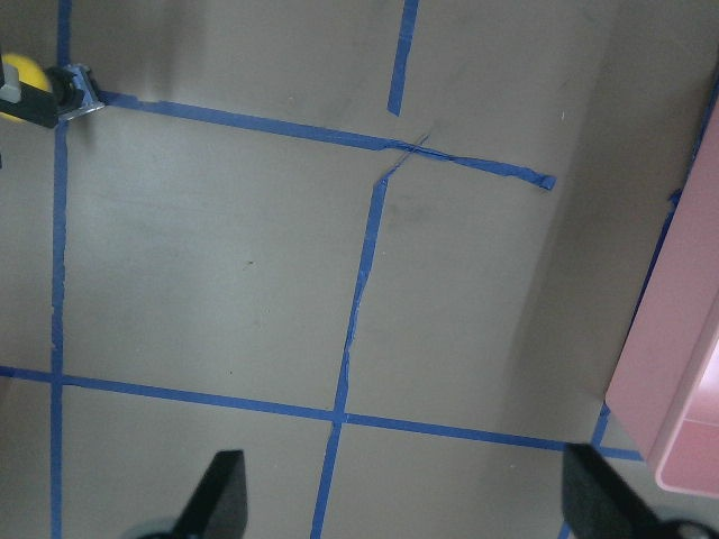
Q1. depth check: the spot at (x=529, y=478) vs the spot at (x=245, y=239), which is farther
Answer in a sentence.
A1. The spot at (x=529, y=478) is further.

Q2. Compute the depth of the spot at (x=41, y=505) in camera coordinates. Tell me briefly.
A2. Maybe 47.2 cm.

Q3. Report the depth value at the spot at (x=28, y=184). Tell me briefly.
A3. 40.0 cm from the camera.

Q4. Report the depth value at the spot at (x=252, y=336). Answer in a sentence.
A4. That's 43.6 cm.

